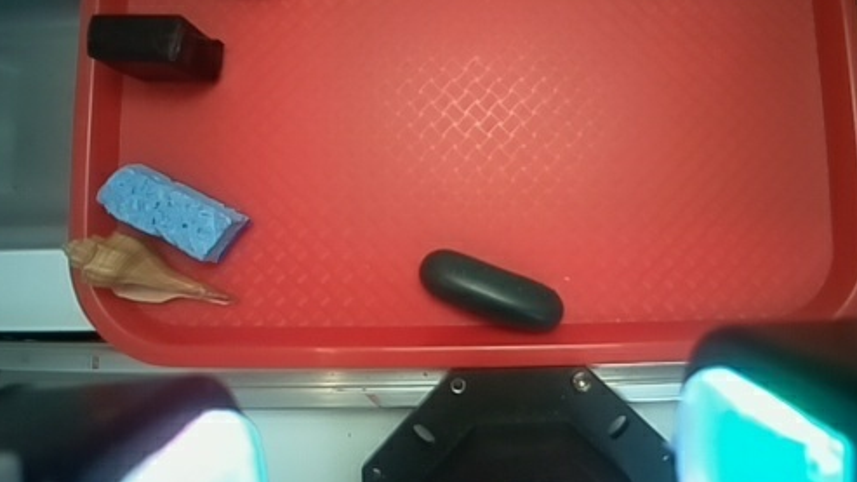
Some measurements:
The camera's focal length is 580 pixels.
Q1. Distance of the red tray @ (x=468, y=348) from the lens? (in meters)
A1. 0.271

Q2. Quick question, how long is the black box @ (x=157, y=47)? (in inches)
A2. 2.4

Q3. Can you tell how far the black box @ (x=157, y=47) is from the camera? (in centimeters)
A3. 25.4

